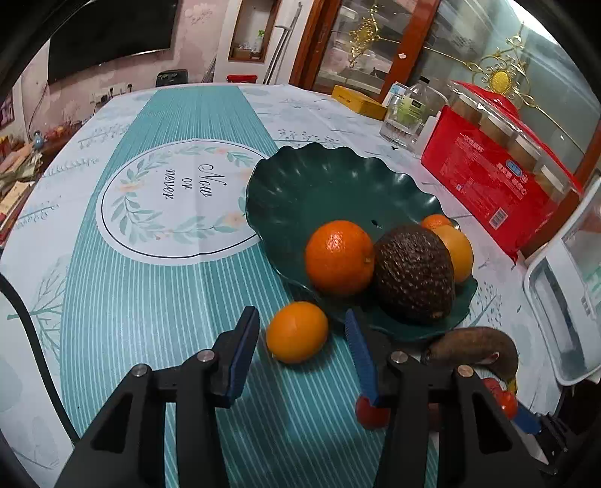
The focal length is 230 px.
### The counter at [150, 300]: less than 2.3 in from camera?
nope

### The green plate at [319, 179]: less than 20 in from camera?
yep

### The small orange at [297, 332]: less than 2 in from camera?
nope

